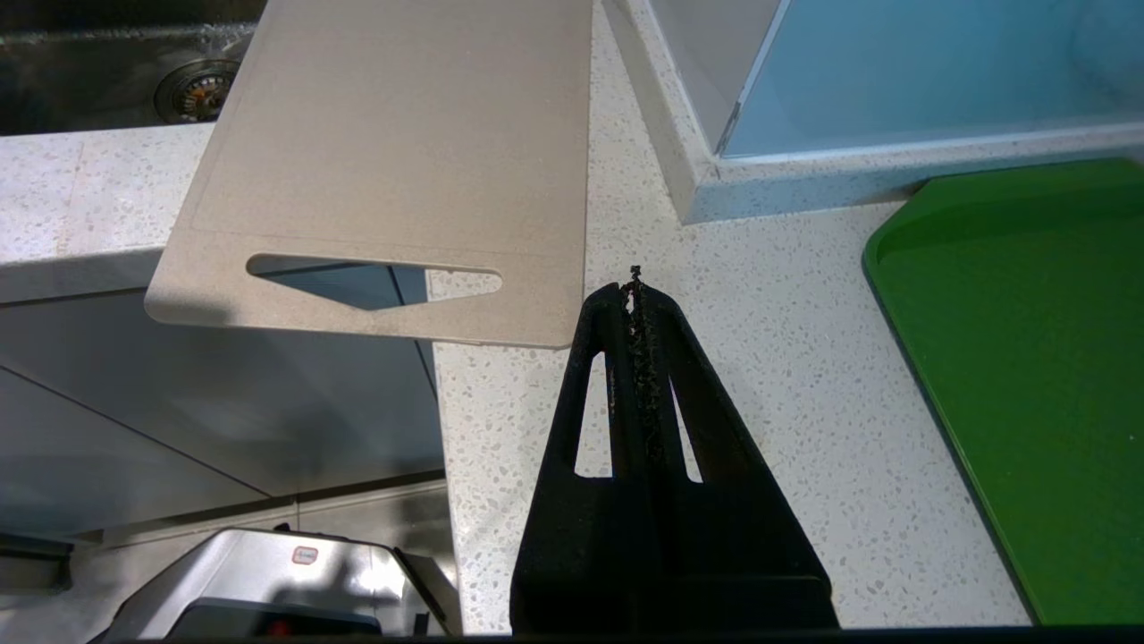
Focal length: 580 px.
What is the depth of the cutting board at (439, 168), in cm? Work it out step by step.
True span ≈ 25.6 cm
Opposite edges: (202, 159), (585, 174)
Span in pixels = sqrt((585 - 202)^2 + (174 - 159)^2) = 383 px
Distance = focal length * true span / span in pixels = 580 * 25.6 / 383 = 38.8 cm
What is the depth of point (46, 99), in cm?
64.8
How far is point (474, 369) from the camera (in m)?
0.341
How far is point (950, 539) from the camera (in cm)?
32.7
